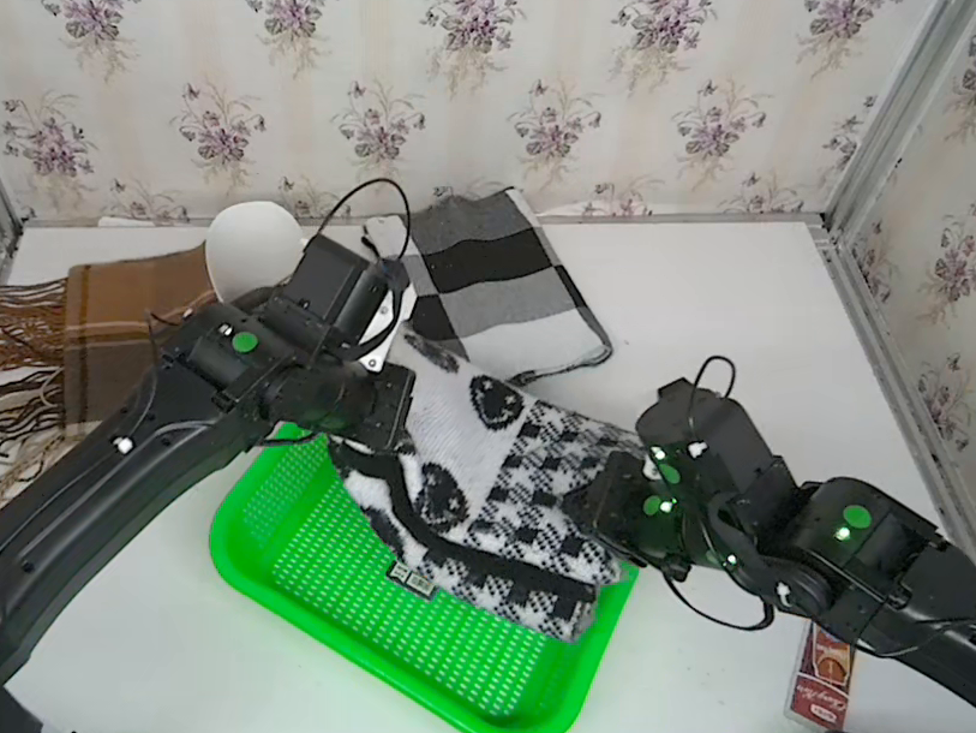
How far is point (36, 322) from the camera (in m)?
1.11
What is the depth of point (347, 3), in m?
1.03
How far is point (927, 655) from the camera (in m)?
0.48
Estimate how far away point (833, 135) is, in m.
1.19
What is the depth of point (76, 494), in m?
0.46
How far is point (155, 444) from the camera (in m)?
0.48
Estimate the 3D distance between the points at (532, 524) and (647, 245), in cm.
60.8
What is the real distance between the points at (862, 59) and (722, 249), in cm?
29.1
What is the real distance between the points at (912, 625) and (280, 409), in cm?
37.3
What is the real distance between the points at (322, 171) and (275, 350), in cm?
71.5
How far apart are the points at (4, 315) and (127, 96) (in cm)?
32.3
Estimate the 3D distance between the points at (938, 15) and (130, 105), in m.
0.98
